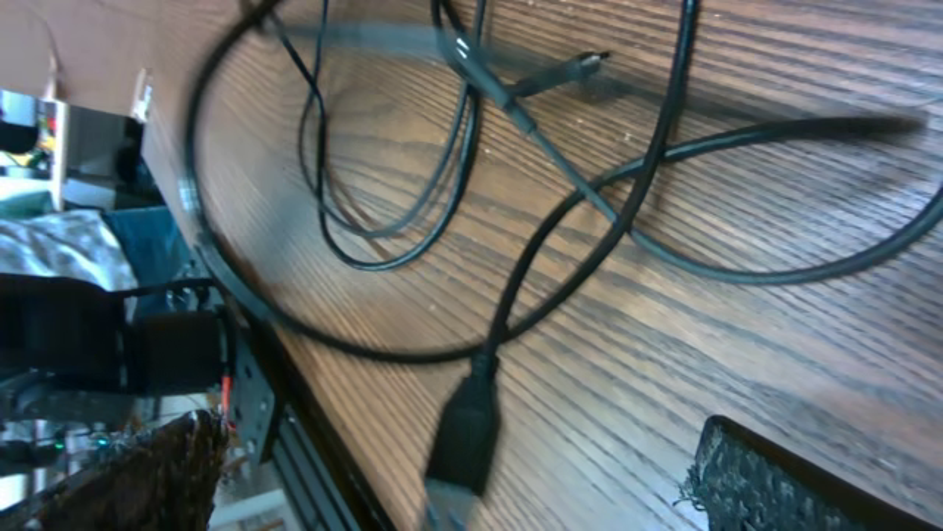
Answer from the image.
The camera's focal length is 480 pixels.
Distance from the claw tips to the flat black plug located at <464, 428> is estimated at 140 millimeters.
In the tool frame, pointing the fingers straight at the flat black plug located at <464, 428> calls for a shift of 2 millimeters left and 95 millimeters down.
